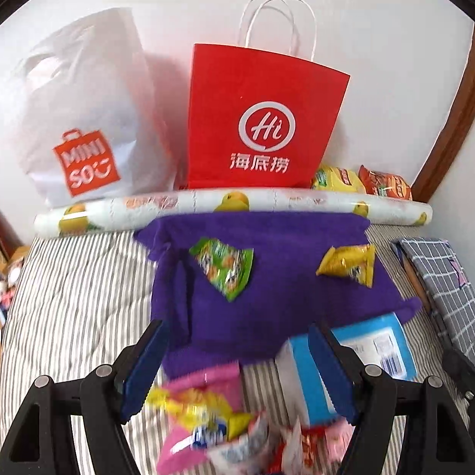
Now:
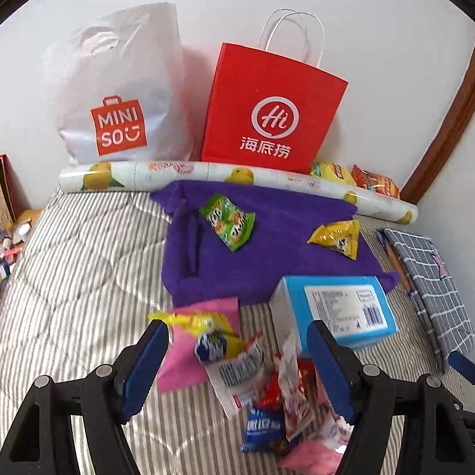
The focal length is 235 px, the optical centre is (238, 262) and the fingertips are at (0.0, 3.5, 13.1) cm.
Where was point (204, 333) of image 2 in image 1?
[198, 426]
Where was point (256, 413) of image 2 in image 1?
out of view
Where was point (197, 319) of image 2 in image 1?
[190, 408]
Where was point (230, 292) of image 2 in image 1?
[230, 355]
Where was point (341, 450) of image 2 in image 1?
out of view
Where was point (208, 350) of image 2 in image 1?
[206, 443]
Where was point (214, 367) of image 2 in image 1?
[215, 453]
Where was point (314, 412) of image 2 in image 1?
[326, 470]
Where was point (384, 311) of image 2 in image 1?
[404, 356]
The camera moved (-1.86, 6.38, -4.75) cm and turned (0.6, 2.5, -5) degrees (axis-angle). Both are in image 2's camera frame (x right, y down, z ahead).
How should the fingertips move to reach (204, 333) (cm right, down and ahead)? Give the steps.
In image 1: (198, 426)
Lens distortion: too large to triangulate
Estimated depth ~ 18.9 cm
Right of the camera ~ -2.9 cm
Down from the camera ~ 5.9 cm
Offset = (right, down, depth) - fingertips = (-2.9, 5.9, 18.9) - (0.0, 3.5, 13.1) = (-2.9, 2.4, 5.8) cm
Would closing now pinch that exact spot? no
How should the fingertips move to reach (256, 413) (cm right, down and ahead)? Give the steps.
In image 1: out of view, so can't triangulate
Estimated depth ~ 20.2 cm
Right of the camera ~ 1.8 cm
Down from the camera ~ 15.3 cm
Offset = (right, down, depth) - fingertips = (1.8, 15.3, 20.2) - (0.0, 3.5, 13.1) = (1.8, 11.8, 7.1) cm
Would closing now pinch that exact spot? no
